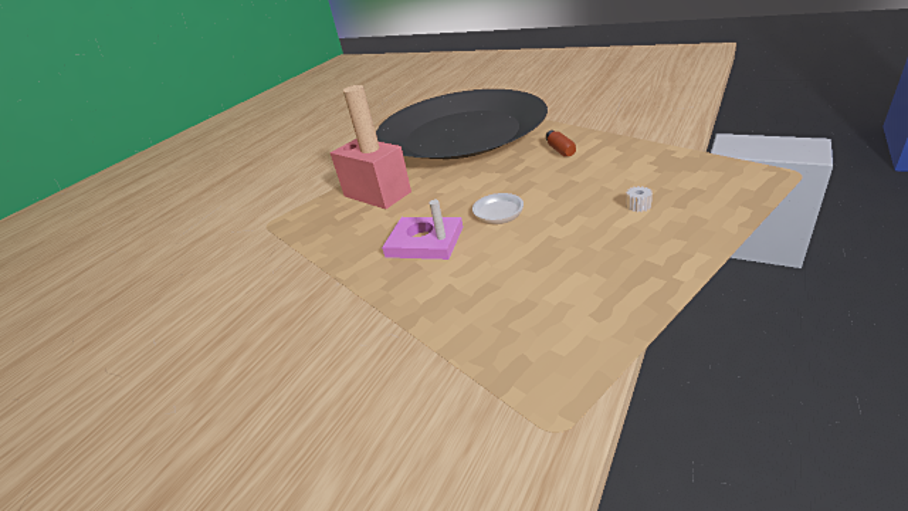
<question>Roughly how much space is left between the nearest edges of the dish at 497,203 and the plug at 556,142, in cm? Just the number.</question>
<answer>10.0</answer>
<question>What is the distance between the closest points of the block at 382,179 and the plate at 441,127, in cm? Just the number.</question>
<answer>3.1</answer>
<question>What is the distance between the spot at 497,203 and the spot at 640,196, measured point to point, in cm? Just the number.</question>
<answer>13.6</answer>
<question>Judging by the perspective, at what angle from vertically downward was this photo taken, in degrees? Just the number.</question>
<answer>55</answer>
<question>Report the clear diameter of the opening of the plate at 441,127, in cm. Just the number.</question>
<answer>22.2</answer>
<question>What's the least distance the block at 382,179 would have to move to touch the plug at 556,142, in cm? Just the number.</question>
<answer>17.2</answer>
